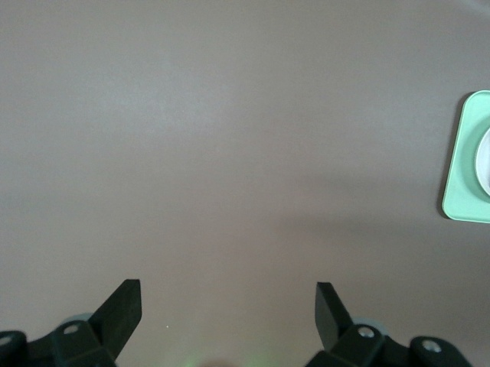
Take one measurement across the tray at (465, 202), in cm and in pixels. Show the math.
Actual size ≈ 24.7 cm
Edge pixels: (466, 101), (466, 220)
Apparent size = 220 − 101 = 119 px
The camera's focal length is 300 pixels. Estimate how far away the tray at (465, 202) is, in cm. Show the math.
Depth = focal length × actual size ÷ apparent size = 300 × 24.7 ÷ 119 = 62.3 cm
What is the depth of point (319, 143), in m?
0.618
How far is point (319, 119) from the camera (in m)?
0.611
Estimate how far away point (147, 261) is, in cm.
67.2
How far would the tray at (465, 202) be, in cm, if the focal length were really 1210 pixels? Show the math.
Depth = focal length × actual size ÷ apparent size = 1210 × 24.7 ÷ 119 = 251.2 cm
